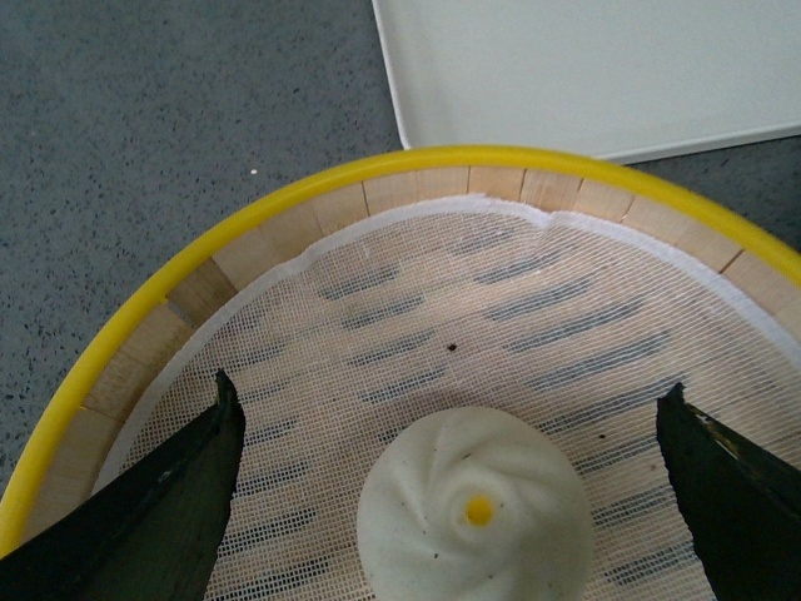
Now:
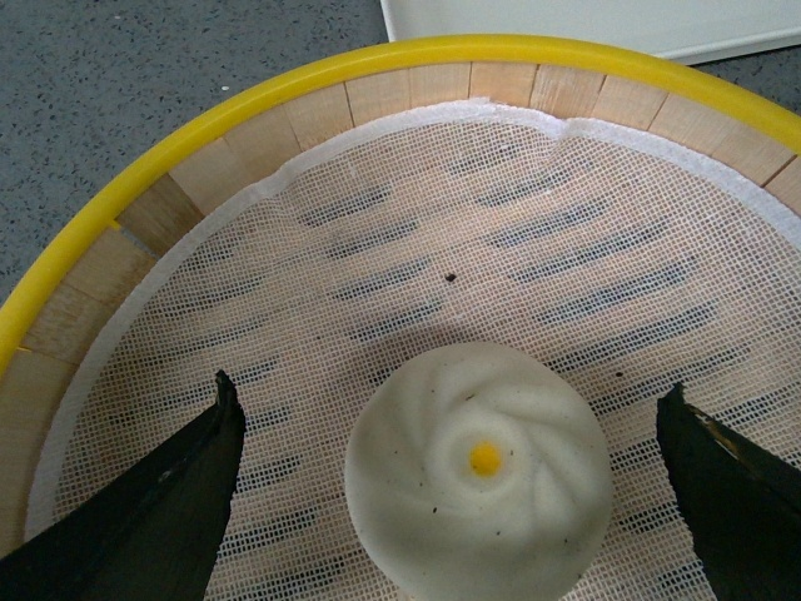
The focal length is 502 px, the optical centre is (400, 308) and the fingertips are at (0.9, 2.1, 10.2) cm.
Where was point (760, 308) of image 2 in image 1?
[726, 378]
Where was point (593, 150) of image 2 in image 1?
[576, 238]
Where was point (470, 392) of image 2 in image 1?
[467, 451]
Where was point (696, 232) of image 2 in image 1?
[668, 309]
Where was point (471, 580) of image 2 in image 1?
out of view
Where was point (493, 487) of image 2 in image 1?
[486, 536]
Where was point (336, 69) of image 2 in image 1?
[355, 172]
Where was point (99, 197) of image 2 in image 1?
[154, 278]
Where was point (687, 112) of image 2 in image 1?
[652, 209]
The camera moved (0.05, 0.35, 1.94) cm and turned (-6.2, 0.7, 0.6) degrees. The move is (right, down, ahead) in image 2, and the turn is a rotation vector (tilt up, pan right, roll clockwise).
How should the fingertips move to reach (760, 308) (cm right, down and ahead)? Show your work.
Match in image 1: (726, 378)
Lens distortion: small
Corrected for the turn = (726, 378) rotated by (6.2, -0.7, -0.6) degrees = (715, 320)
Parallax in x = 715 - 760 = -45 px
Pixels from centre = 715 - 400 = 315 px
Depth = (focal length * move right - pixels from centre * move ahead) / parallax = (502 * 0.05 - 315 * 1.94) / (-45) = (25.1 - 611.1) / (-45) = -586 / (-45) = 13.0 cm
Right of the camera ≈ 9.5 cm
Down from the camera ≈ 0.0 cm
From the fingertips = (right, down, depth) - fingertips = (9.5, 0.0, 13.0) - (0.9, 2.1, 10.2) = (8.6, -2.1, 2.8) cm
Between the fingers? no
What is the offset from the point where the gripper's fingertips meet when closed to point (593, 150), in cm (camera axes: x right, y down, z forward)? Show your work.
Match in image 1: (576, 238)
Lens distortion: small
Corrected for the turn = (576, 238) rotated by (6.2, -0.7, -0.6) degrees = (572, 180)
Parallax in y = 180 - 150 = 30 px
Pixels from centre = 180 - 308 = -128 px
Depth = (focal length * move down - pixels from centre * move ahead) / parallax = (502 * 0.35 - (-128) * 1.94) / 30 = (175.7 - (-248.32)) / 30 = 424.02 / 30 = 14.1 cm
Right of the camera = (x - centre x) * depth / focal length = (593 - 400) * 14.1 / 502 = 5.4 cm
Down from the camera = (y - centre y) * depth / focal length = (150 - 308) * 14.1 / 502 = -4.4 cm
From the fingertips = (right, down, depth) - fingertips = (5.4, -4.4, 14.1) - (0.9, 2.1, 10.2) = (4.5, -6.5, 3.9) cm
Between the fingers? no
